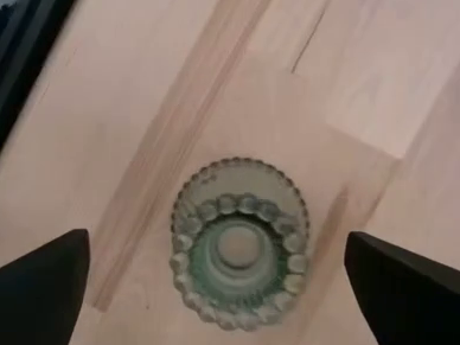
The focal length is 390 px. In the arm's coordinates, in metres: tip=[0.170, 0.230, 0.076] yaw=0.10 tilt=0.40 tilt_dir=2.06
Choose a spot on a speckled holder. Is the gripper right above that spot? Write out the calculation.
Speckled holder: at (247, 222)
Going straight down, the gripper lands at: (231, 231)
Error right in the picture ~ 0.006 m
Error up in the picture ~ 0.004 m
Picture right, in the arm's axes = (cos(yaw), sin(yaw)) = (cos(0.10), sin(0.10)) = (0.995, 0.100)
Picture up, in the arm's axes = (-sin(yaw), cos(yaw)) = (-0.100, 0.995)
Move = error right * picture right + error up * picture up = 0.006 * (0.995, 0.100) + 0.004 * (-0.100, 0.995) = (0.006, 0.005) m
New position = tip + move = (0.170, 0.230) + (0.006, 0.005) = (0.176, 0.235) m
Distance to move = sqrt(0.006**2 + 0.005**2) = 0.008 m
Lined up (within 0.02 m)? 0.008 < 0.02, so yes
